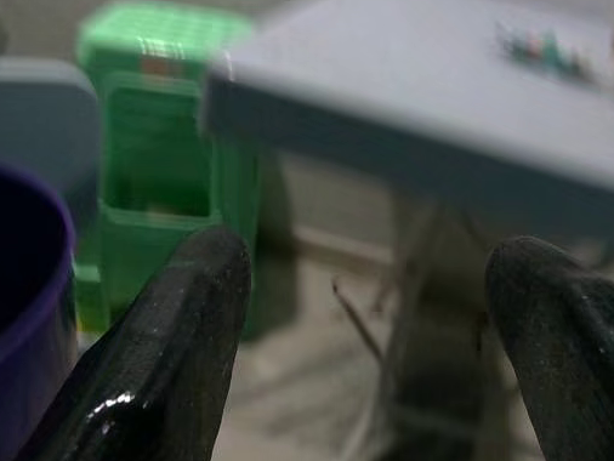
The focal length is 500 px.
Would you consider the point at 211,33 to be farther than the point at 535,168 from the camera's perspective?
Yes

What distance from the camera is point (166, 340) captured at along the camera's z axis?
0.064 m

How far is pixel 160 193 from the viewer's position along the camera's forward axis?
91.2cm

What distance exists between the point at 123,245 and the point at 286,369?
0.407 m

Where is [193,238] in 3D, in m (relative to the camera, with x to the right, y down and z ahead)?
(-0.021, 0.001, 0.094)

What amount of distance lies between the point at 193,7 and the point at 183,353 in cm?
109.6

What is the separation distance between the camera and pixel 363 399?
1004 millimetres

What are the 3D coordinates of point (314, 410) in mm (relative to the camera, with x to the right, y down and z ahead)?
(17, 348, 973)

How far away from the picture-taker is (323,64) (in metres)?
0.309

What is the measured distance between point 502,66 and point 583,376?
38.0 centimetres

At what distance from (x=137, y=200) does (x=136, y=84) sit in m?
0.215

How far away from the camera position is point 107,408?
0.058 m

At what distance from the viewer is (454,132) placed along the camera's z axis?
254 mm

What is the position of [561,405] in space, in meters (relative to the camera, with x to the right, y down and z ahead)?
(0.038, 0.026, 0.072)

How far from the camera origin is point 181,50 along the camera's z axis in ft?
2.585

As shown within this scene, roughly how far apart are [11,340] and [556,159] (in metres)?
0.357

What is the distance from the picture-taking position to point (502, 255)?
0.314 feet

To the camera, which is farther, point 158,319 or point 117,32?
point 117,32

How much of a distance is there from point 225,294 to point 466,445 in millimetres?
1004

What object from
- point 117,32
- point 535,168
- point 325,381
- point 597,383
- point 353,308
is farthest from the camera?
point 353,308

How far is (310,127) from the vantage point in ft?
0.888

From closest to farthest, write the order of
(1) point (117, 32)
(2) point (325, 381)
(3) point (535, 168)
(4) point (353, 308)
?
(3) point (535, 168) → (1) point (117, 32) → (2) point (325, 381) → (4) point (353, 308)

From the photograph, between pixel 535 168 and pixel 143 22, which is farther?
pixel 143 22
